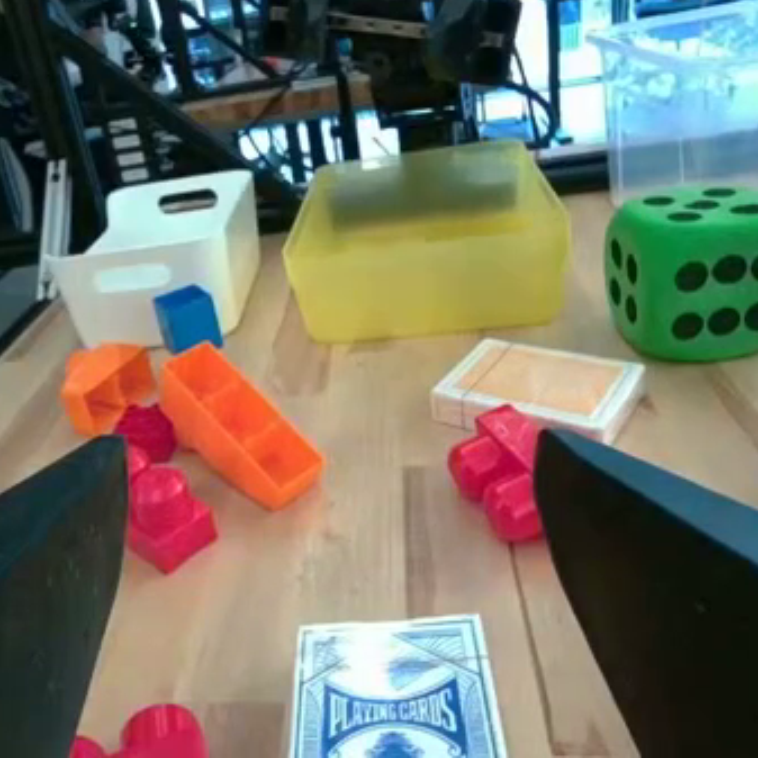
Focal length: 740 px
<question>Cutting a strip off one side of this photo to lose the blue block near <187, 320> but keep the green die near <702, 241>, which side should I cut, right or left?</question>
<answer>left</answer>
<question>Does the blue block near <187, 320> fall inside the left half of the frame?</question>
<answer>yes</answer>
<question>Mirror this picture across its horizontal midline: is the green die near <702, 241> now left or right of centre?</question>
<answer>right</answer>
